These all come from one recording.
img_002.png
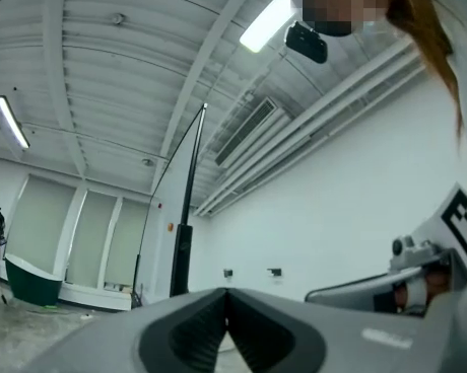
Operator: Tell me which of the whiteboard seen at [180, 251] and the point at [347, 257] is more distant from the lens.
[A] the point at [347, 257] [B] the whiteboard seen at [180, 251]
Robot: [A]
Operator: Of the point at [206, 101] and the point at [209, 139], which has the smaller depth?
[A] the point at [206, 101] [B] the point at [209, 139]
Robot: [A]
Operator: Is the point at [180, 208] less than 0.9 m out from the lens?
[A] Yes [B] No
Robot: [A]
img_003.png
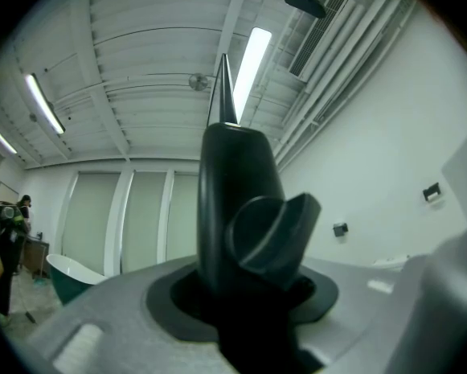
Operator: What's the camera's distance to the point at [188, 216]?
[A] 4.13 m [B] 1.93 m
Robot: [B]
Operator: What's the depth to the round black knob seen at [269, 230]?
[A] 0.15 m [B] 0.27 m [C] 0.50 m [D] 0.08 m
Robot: [D]
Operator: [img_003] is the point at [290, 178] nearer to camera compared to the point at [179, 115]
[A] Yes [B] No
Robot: [B]
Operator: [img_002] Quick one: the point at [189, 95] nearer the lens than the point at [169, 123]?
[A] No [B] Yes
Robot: [B]
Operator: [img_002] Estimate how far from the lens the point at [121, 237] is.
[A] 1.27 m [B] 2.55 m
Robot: [B]
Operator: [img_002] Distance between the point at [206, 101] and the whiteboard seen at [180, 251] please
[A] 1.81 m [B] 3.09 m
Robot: [A]
